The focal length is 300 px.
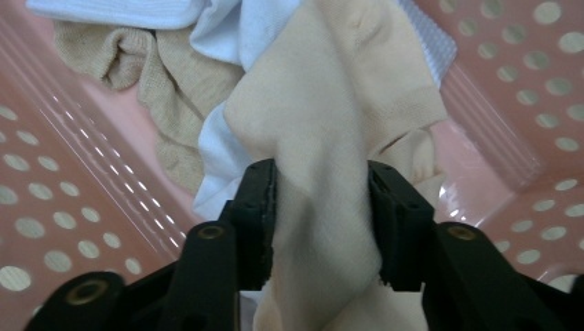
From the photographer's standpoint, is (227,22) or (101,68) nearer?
(227,22)

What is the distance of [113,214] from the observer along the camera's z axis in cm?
14.6

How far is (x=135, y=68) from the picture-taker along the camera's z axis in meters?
0.149

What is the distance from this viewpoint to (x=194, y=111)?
0.464 feet

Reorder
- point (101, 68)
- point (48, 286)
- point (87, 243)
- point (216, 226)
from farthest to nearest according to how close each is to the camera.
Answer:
point (101, 68), point (87, 243), point (48, 286), point (216, 226)

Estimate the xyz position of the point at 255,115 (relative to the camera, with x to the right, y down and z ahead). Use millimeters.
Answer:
(-11, -16, 97)

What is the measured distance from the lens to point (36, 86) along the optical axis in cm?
15.4

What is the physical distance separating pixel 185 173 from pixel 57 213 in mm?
53

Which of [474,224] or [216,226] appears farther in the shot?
[474,224]

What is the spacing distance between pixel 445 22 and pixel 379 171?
0.112 metres

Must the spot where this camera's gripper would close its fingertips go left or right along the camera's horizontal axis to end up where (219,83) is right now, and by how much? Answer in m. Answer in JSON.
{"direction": "left", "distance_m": 0.041}

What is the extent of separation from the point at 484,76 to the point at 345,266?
0.136 meters

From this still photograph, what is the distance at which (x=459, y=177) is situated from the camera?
163mm

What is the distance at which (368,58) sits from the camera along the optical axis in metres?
0.136

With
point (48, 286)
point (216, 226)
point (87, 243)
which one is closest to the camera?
point (216, 226)

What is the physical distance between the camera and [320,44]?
9.7 centimetres

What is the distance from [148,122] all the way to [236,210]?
0.359 ft

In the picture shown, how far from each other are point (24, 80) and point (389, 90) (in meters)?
0.184

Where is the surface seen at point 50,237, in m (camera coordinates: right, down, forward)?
(-0.086, 0.026, 0.107)

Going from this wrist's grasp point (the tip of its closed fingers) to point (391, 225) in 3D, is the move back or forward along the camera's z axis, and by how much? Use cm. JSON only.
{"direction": "back", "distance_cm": 3.7}

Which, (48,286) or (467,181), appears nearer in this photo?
(48,286)

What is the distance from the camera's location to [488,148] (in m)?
0.164

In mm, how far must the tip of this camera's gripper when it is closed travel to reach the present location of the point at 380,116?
46

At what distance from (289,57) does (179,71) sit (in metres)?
0.065

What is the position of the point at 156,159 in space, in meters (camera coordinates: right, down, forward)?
(-0.070, -0.004, 0.156)

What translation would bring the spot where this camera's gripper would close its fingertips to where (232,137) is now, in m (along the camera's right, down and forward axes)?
(-0.034, -0.021, 0.016)

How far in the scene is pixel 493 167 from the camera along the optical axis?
16.3cm
